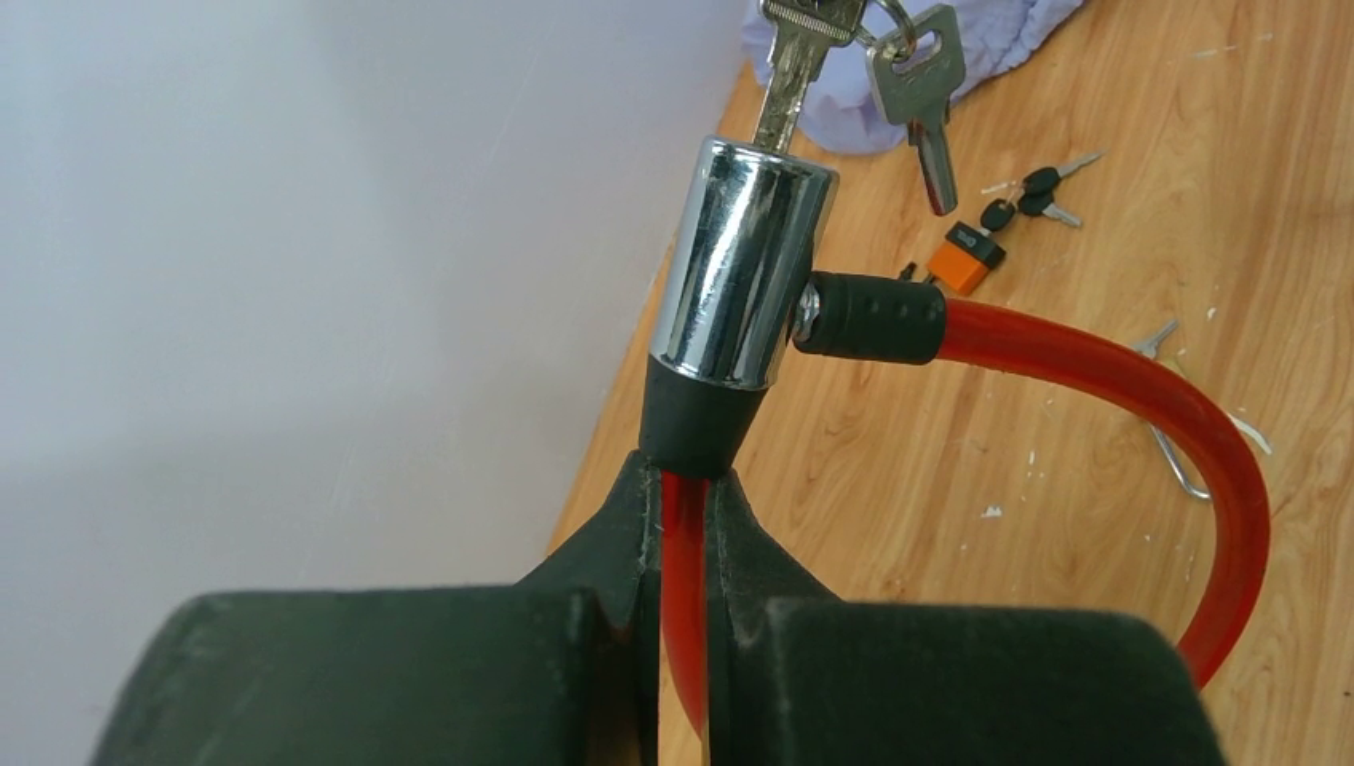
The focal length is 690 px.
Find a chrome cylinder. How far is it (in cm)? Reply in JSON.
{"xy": [759, 198], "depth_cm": 10.8}
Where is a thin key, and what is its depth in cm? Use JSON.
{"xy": [1041, 182], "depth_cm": 48.8}
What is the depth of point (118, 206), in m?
0.52
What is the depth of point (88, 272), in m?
0.52
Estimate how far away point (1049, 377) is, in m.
0.14
